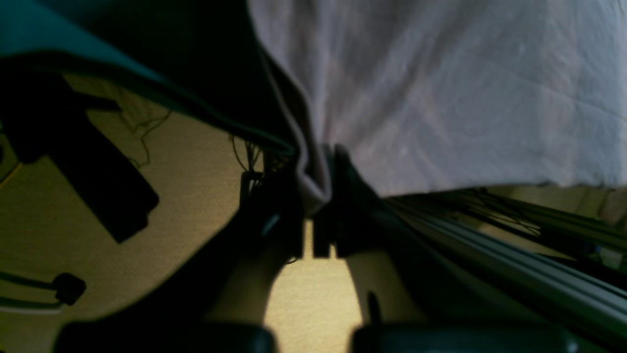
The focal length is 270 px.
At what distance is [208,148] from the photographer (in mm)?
879

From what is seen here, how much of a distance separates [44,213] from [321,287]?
98.4cm

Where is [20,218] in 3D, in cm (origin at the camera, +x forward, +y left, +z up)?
(73.6, 84.4, -11.2)

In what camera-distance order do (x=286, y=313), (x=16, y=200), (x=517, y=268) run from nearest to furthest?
(x=517, y=268) < (x=16, y=200) < (x=286, y=313)

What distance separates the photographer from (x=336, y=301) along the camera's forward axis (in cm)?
122.6

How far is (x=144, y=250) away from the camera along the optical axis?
869mm

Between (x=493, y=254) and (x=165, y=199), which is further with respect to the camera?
(x=165, y=199)

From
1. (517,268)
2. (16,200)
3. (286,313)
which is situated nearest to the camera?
(517,268)

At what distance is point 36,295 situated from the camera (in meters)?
0.786

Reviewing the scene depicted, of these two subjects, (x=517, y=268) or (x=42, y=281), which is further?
(x=42, y=281)

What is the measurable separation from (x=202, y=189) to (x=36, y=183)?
1.423 ft

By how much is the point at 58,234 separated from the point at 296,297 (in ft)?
2.754

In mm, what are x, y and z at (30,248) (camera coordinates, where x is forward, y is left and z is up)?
(760, 841, -203)

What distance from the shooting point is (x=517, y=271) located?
22.3cm

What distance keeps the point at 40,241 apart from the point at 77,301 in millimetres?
219

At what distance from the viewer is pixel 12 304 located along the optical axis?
75.9cm

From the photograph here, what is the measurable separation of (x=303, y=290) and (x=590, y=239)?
99.4cm

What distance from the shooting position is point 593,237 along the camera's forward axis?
2.532 ft

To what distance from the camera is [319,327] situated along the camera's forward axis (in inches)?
47.90

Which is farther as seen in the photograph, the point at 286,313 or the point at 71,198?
the point at 286,313

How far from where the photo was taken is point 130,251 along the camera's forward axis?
2.803 feet

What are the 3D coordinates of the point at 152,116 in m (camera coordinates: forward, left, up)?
(0.799, 0.501, 0.190)

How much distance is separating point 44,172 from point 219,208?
0.482 m
